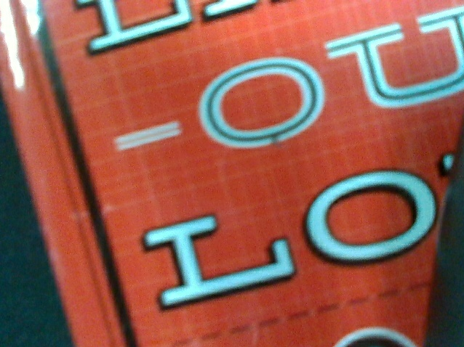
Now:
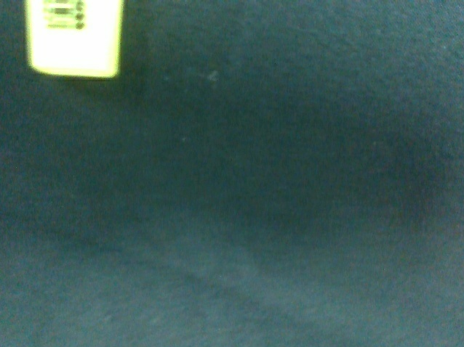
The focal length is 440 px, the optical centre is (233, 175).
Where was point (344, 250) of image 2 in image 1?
out of view
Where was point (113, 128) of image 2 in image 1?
out of view
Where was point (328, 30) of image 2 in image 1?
out of view
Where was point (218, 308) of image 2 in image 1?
out of view
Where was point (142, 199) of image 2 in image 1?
out of view
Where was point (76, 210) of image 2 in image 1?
out of view
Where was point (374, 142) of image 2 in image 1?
out of view
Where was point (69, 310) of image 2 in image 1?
out of view
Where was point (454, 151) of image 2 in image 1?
out of view
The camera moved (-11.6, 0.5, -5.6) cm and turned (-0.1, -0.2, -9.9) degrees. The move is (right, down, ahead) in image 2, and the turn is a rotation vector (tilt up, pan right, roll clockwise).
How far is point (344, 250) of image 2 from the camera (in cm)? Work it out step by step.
Same point in image 1: out of view, so can't triangulate
Estimated depth: about 12.7 cm
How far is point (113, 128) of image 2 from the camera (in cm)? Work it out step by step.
Same point in image 1: out of view, so can't triangulate
Estimated depth: about 12.8 cm
